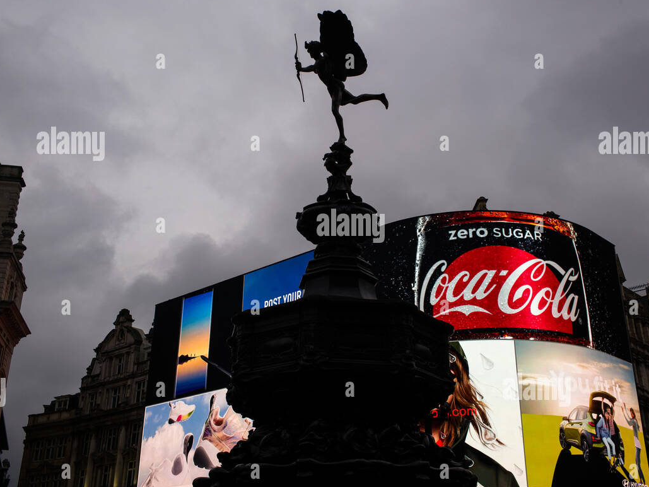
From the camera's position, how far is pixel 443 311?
2754 centimetres

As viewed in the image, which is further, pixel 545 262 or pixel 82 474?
pixel 82 474

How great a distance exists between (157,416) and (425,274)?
1867 cm

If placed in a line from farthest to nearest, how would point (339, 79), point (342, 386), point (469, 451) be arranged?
1. point (469, 451)
2. point (339, 79)
3. point (342, 386)

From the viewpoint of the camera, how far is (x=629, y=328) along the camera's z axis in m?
39.5

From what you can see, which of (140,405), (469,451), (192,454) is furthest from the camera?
(140,405)

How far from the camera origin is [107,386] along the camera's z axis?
5194cm

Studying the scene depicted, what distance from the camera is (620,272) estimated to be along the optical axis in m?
35.0

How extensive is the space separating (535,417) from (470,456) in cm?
307

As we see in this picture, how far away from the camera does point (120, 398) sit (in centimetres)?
5040

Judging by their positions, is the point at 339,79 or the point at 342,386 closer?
the point at 342,386

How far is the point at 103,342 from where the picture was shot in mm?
54006

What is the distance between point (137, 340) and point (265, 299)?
68.3 ft

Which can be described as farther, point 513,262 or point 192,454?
point 192,454

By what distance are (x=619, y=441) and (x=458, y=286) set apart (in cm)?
934

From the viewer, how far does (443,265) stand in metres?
28.4

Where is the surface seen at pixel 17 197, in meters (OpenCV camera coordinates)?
(-17.91, -2.66, 39.06)

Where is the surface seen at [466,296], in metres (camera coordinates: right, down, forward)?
(6.05, 2.25, 27.62)

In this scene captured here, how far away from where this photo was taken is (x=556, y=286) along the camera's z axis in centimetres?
2818

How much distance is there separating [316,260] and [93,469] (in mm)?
48635

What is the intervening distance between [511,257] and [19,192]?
2861 centimetres

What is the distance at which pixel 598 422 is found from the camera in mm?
26800

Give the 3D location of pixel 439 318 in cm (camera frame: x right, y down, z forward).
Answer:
(483, 313, 2712)
